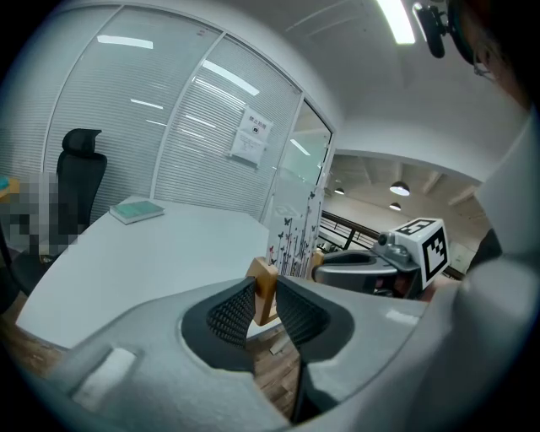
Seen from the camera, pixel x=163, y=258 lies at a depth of 33.9cm.
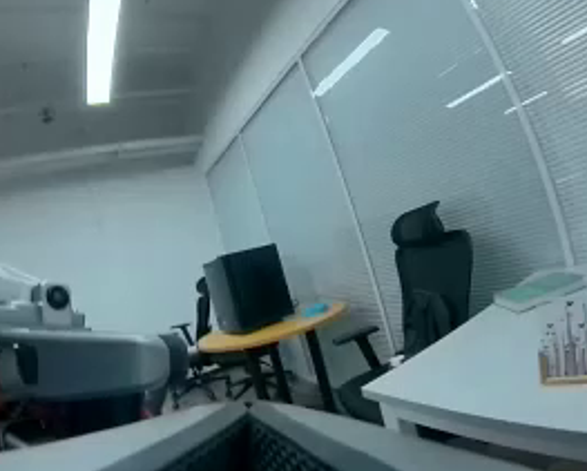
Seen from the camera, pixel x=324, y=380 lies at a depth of 212.8cm.
